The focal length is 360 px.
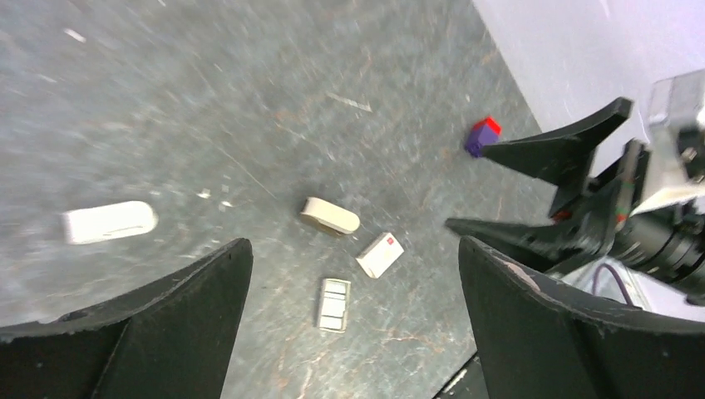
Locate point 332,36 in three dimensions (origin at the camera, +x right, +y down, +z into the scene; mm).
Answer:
(-37, -234, 510)

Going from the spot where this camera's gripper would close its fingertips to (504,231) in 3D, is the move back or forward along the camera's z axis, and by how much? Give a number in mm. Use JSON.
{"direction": "forward", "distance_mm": 118}

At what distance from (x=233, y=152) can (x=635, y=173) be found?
0.370 meters

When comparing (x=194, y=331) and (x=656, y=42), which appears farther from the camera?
(x=656, y=42)

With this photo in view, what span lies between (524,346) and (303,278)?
0.342 metres

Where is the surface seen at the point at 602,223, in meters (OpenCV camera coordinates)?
(0.149, 0.014, 0.218)

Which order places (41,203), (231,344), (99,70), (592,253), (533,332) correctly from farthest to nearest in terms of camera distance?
(99,70) → (41,203) → (592,253) → (231,344) → (533,332)

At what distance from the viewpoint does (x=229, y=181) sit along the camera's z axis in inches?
15.69

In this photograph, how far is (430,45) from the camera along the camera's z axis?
601mm

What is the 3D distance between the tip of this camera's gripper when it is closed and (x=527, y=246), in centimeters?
15.9

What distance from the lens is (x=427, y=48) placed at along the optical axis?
1.956ft

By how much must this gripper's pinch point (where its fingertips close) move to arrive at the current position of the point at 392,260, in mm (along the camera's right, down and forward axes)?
(46, 57, 306)

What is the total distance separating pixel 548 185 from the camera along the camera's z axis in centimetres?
66.3

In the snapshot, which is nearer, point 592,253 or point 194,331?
point 194,331

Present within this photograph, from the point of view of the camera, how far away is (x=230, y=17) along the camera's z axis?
44.3 cm

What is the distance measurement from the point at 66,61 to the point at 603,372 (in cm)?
47.1

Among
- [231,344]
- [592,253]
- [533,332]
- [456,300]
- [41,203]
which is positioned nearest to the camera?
[533,332]

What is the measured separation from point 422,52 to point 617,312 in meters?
0.582

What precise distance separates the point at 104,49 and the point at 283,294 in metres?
0.319

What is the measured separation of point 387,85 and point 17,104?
0.422 meters

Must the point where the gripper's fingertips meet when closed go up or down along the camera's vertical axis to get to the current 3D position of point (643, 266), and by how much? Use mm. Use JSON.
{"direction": "down", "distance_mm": 29}

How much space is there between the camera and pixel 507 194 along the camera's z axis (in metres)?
0.606

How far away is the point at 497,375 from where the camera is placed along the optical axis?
0.109 m

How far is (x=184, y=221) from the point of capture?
369mm

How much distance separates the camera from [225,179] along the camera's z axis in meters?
0.397

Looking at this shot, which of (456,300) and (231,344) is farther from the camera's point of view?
(456,300)

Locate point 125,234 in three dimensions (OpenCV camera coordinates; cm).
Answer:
(-22.1, 3.3, 34.0)
